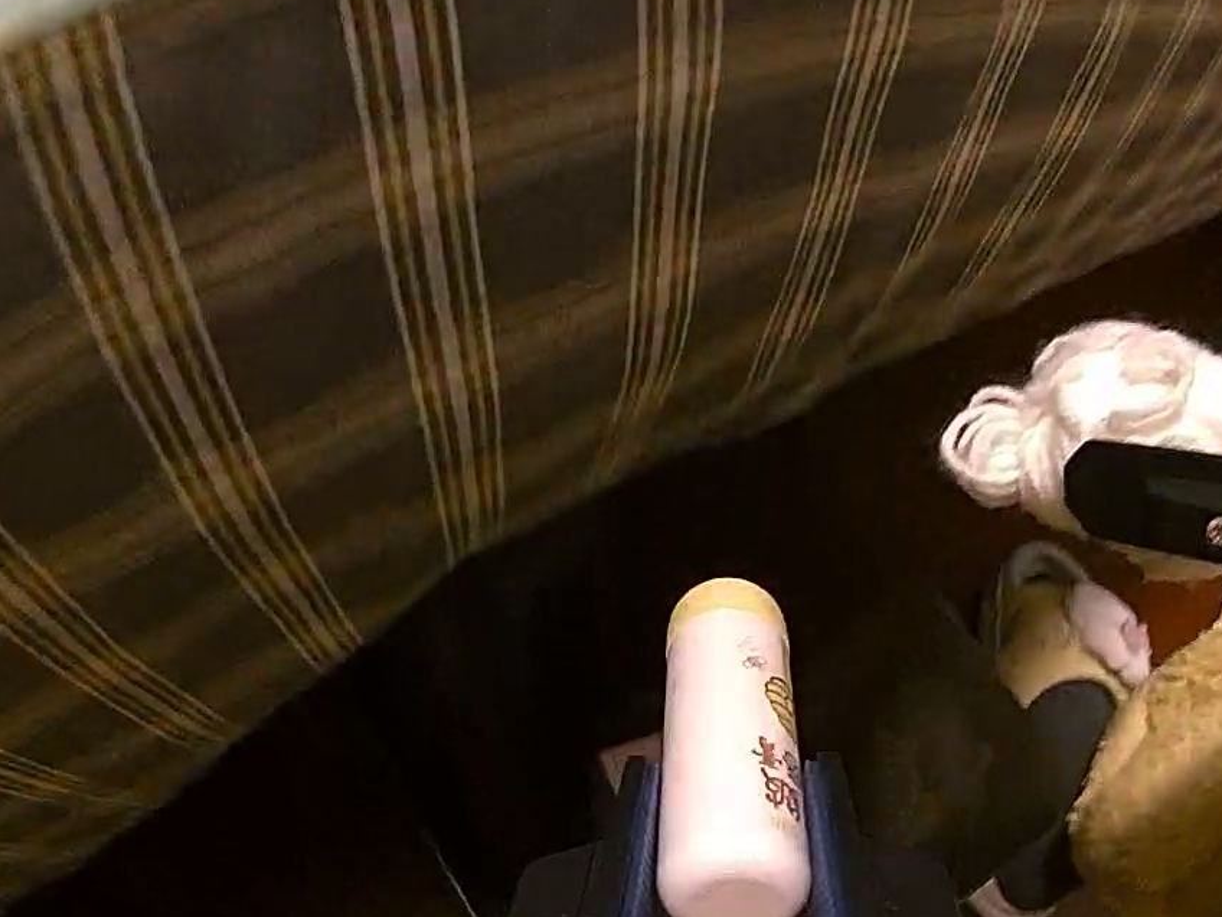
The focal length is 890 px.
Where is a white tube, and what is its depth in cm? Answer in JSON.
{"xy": [731, 844], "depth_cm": 10.2}
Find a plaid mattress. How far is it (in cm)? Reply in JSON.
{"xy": [114, 382], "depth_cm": 9.3}
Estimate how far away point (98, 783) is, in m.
0.16
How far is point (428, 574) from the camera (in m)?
0.19
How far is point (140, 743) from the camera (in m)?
0.16
